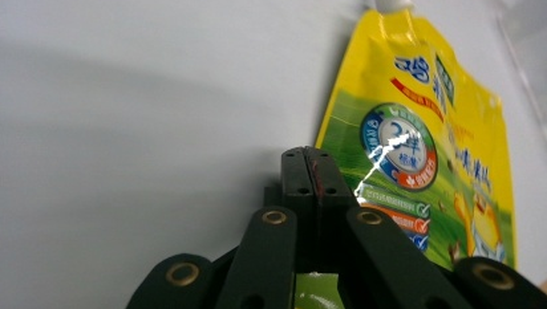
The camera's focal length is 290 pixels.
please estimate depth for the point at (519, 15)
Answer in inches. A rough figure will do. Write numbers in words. Fourteen inches.
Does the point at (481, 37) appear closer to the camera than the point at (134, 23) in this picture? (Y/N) N.
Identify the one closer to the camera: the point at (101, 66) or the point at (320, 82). The point at (101, 66).
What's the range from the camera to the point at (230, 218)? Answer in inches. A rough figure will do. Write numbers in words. Four inches.
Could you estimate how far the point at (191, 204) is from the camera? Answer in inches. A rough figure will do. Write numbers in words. Four inches.
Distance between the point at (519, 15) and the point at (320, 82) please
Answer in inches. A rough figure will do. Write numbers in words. Fifteen inches.
